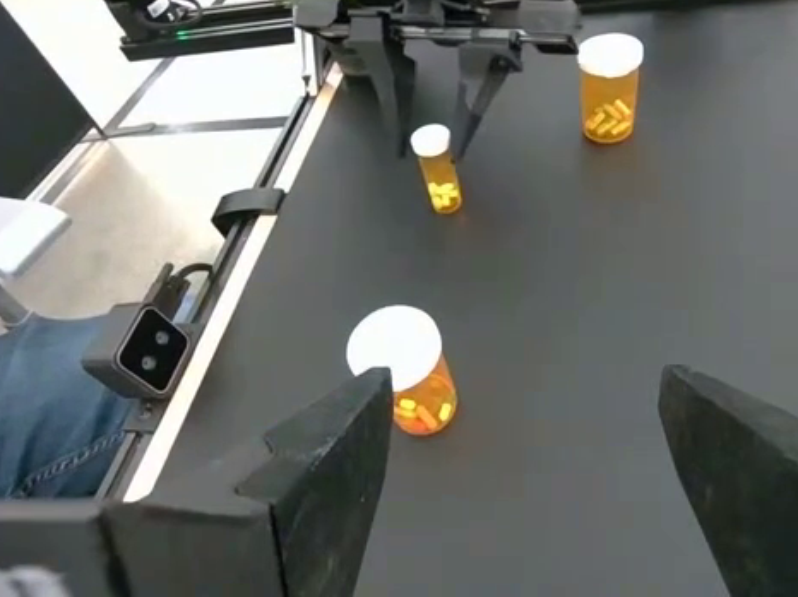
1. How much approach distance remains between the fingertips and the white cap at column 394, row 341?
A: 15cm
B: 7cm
A
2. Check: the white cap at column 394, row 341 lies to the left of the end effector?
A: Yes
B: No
A
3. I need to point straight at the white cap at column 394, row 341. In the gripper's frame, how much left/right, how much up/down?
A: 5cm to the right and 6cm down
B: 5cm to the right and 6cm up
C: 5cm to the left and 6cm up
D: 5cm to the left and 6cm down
D
